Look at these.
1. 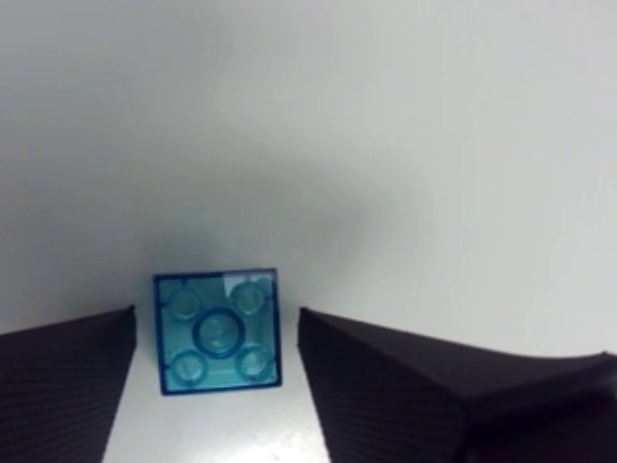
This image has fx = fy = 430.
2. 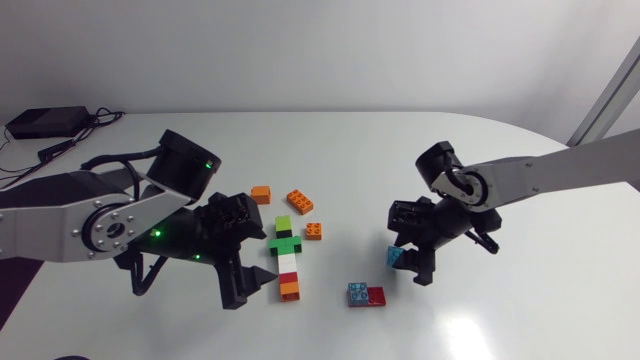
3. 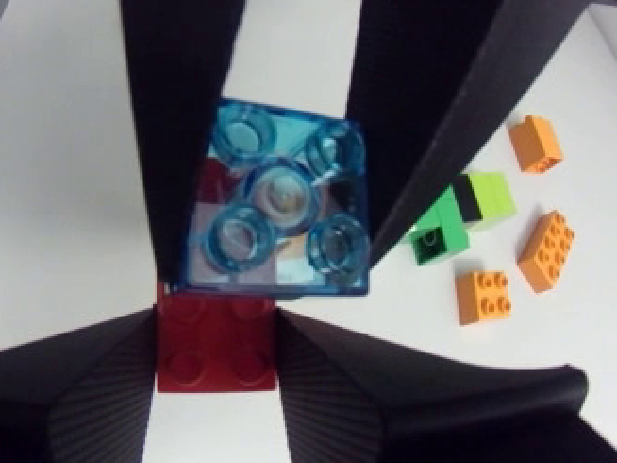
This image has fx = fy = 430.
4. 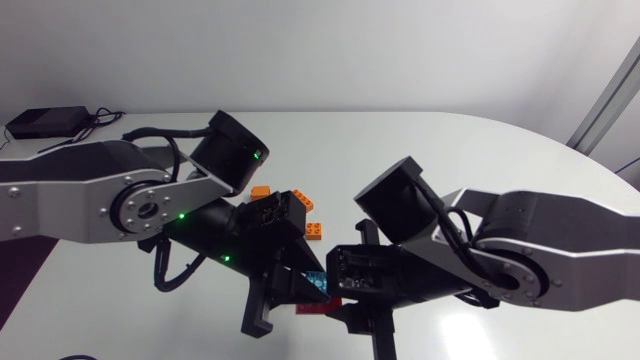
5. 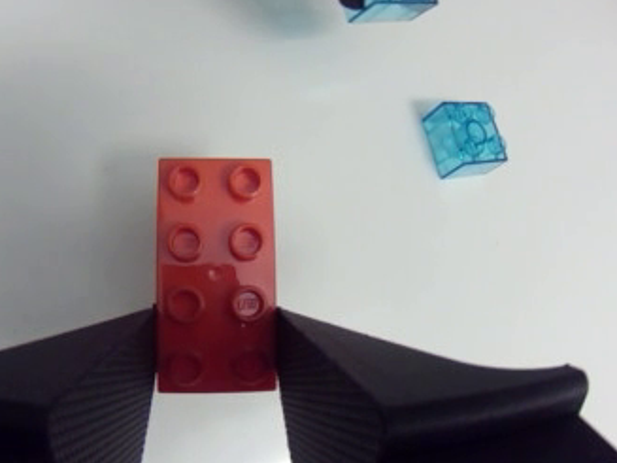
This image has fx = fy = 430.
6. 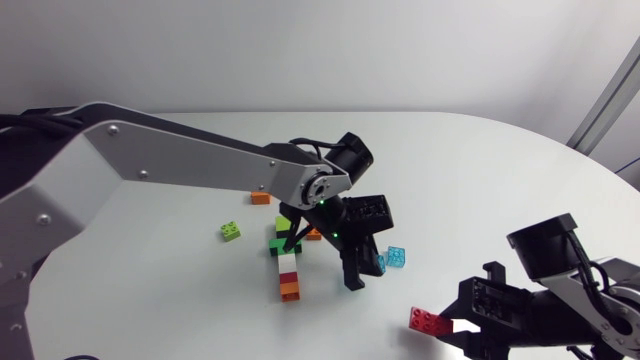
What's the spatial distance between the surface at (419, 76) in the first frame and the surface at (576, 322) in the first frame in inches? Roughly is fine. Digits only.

5

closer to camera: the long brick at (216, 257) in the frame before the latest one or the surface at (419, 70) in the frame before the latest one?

long brick at (216, 257) in the frame before the latest one

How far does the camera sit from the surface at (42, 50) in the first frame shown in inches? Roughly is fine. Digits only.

4

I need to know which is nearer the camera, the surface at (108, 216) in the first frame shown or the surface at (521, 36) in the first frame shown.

surface at (108, 216) in the first frame shown

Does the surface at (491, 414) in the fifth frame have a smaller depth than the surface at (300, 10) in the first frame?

Yes.

